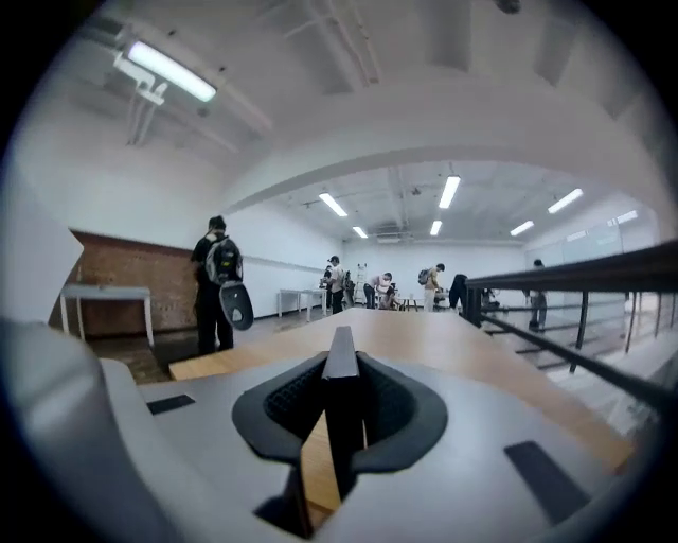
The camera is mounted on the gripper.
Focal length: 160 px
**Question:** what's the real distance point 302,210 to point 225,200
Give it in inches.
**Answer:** I get 99.0 in.

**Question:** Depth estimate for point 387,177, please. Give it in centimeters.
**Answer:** 338.9 cm, roughly.

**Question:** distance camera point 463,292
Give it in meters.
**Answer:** Close to 2.241 m.

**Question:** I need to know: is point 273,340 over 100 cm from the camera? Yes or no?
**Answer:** No.

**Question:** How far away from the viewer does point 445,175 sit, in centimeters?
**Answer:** Point 445,175 sits about 303.9 cm away.

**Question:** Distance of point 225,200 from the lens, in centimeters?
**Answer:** 241.8 cm, roughly.

